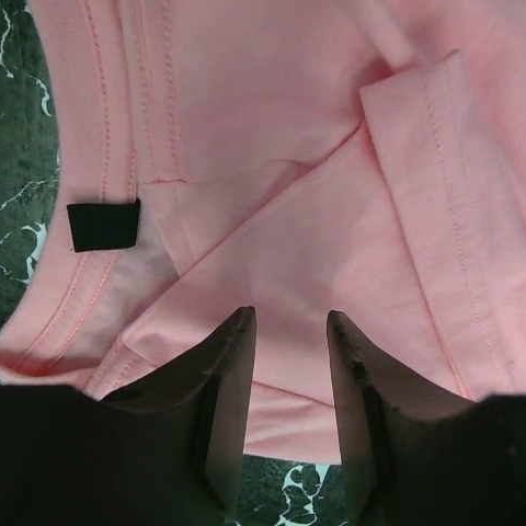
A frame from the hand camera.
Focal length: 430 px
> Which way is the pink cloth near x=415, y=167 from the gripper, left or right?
Right
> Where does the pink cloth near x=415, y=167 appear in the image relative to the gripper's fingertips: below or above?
Above
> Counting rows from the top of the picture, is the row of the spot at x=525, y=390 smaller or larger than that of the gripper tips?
Larger
